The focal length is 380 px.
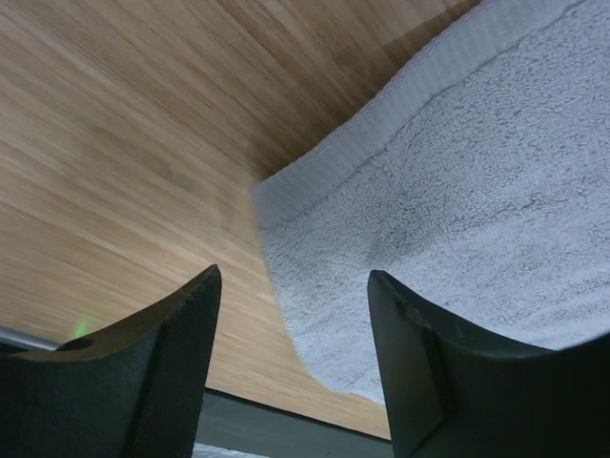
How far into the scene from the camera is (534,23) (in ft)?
0.32

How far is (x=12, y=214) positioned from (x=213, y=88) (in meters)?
0.10

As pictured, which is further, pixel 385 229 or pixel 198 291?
pixel 385 229

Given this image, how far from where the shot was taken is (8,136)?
116 millimetres

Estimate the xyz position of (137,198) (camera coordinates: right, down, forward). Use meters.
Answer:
(-0.062, -0.012, 0.137)

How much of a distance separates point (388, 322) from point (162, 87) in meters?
0.10

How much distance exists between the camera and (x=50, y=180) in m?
0.13

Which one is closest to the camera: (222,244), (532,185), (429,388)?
(429,388)

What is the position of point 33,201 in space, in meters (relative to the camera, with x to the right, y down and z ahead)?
(-0.100, -0.011, 0.136)

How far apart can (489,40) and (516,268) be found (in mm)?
111

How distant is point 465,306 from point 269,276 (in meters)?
0.10

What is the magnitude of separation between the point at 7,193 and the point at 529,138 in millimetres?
182

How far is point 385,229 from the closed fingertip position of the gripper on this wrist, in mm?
40

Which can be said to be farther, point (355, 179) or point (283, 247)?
point (283, 247)

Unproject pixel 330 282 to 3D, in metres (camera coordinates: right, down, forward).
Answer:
(0.011, 0.023, 0.170)

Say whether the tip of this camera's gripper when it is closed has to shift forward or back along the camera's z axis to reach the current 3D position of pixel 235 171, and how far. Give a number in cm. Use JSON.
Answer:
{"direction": "back", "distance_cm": 2.0}

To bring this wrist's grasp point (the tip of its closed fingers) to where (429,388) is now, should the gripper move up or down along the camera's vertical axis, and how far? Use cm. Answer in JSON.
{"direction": "down", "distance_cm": 1.7}

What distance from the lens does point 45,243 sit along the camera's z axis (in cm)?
15.2

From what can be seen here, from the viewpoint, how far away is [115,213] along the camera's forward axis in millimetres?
142

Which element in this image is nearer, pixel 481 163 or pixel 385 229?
pixel 481 163

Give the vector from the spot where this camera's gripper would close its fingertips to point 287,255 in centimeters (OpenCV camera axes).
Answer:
(-0.4, -0.8, 0.5)

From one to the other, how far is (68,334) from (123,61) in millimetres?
171

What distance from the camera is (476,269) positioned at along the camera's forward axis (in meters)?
0.17

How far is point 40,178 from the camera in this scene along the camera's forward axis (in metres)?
0.13

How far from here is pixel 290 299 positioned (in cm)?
17.5

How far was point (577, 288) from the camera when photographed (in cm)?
18.4

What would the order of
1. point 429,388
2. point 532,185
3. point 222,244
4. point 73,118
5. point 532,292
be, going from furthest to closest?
point 532,292 > point 222,244 > point 532,185 > point 73,118 > point 429,388
